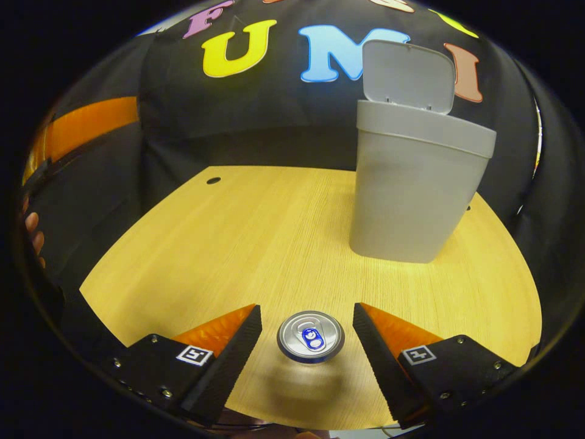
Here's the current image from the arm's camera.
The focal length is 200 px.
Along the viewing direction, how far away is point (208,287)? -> 293 mm
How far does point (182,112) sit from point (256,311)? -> 808 mm
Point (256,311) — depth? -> 136 mm
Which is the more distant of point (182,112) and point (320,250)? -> point (182,112)
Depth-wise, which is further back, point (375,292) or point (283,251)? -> point (283,251)
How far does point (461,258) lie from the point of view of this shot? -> 269 mm
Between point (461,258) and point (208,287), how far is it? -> 487 mm
